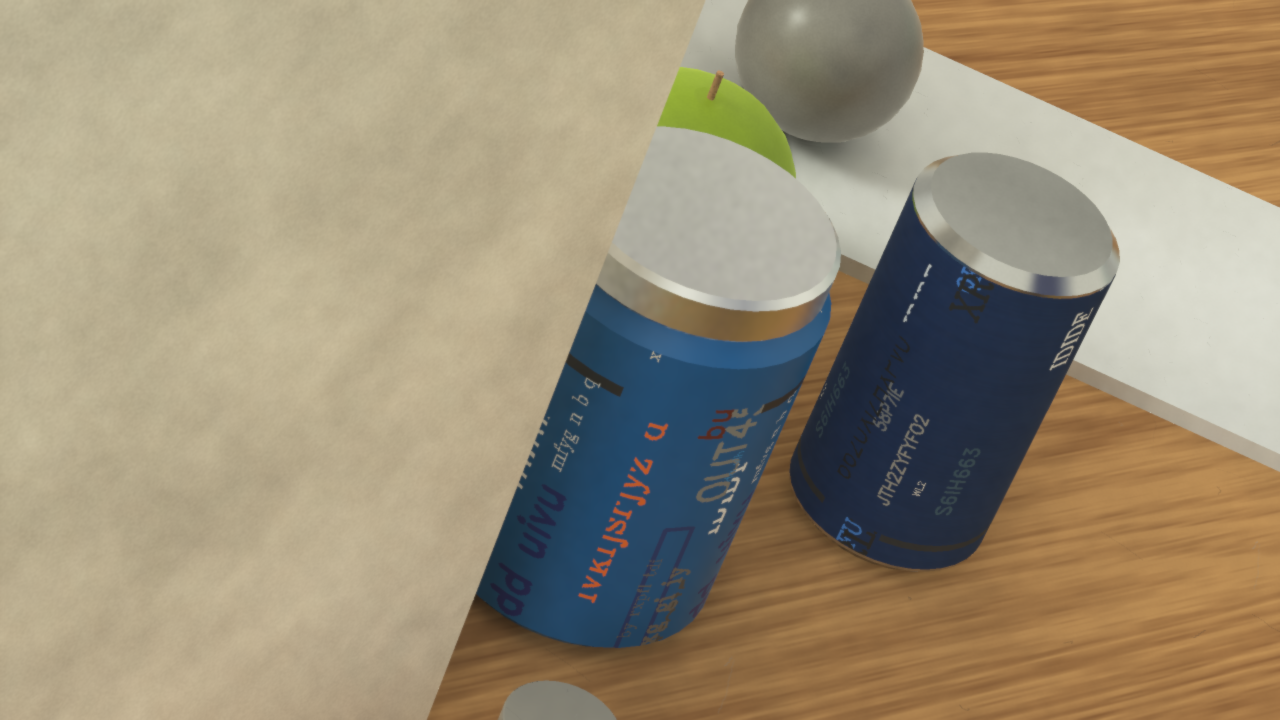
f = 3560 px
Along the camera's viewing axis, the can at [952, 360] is 105.8 cm out.
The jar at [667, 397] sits 97.5 cm from the camera.
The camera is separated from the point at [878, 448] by 108.4 cm.
